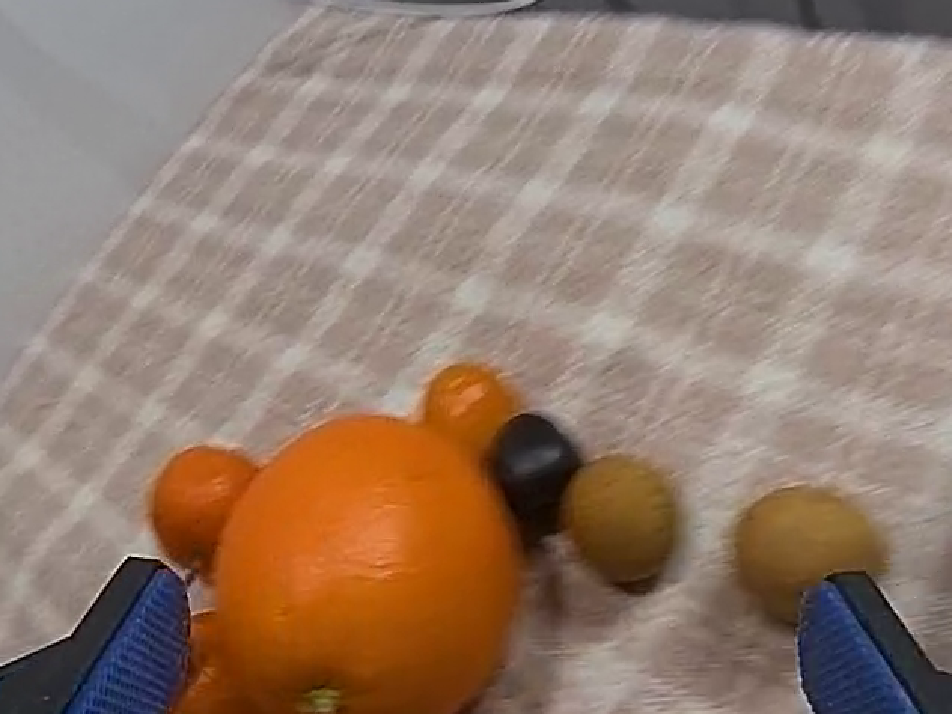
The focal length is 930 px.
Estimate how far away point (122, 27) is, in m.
0.384
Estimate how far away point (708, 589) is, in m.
0.187
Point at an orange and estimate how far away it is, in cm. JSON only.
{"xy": [368, 574], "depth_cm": 16.1}
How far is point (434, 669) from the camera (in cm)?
16.1
